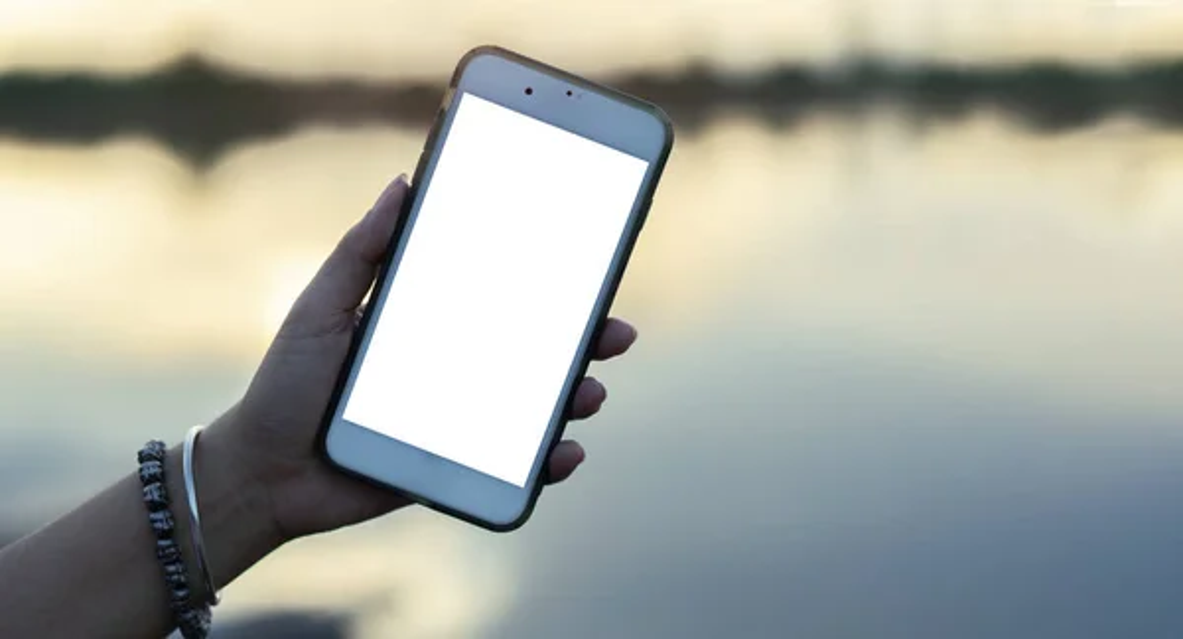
### What is the distance between the camera and pixel (422,482)?
A: 65.0 cm
B: 155.6 cm
C: 42.0 cm
D: 100.5 cm
A

### Depth reading at the bracelet strand located at (196,515)?
A: 28.5 cm
B: 62.2 cm
B

### How far does the smartphone located at (493,288) lie from the point of view of this shot?
A: 36.5 cm
B: 66.2 cm
C: 120.2 cm
B

### Length of the straight line joining pixel (422,482) and the smartphone located at (493,288)?
A: 4.2 cm
B: 12.8 cm
C: 7.4 cm
C

### At what distance from the camera does pixel (491,383) appear?
A: 66.0 cm
B: 47.1 cm
A

### Estimate the camera's range to pixel (547,361).
A: 92.3 cm
B: 65.7 cm
B

### distance camera pixel (527,223)
A: 31.6 cm
B: 138.1 cm
C: 15.1 cm
D: 66.1 cm
D

